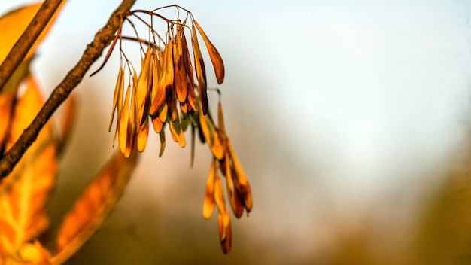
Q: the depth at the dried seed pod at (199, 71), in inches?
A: 12
